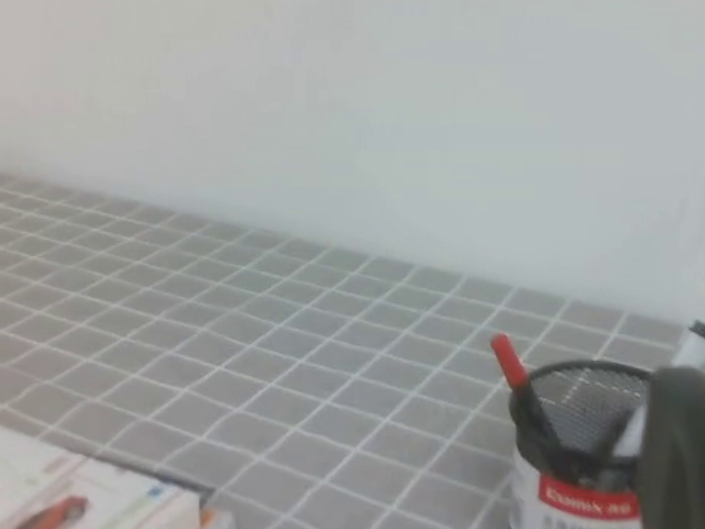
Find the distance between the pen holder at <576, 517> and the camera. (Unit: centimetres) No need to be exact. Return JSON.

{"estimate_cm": 43}

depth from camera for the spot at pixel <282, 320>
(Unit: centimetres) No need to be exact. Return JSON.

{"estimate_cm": 77}

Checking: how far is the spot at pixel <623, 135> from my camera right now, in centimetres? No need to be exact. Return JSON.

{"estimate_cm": 71}

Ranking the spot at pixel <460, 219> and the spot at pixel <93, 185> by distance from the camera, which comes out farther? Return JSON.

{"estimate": "spot at pixel <93, 185>"}

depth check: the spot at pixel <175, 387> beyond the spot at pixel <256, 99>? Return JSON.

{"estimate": false}

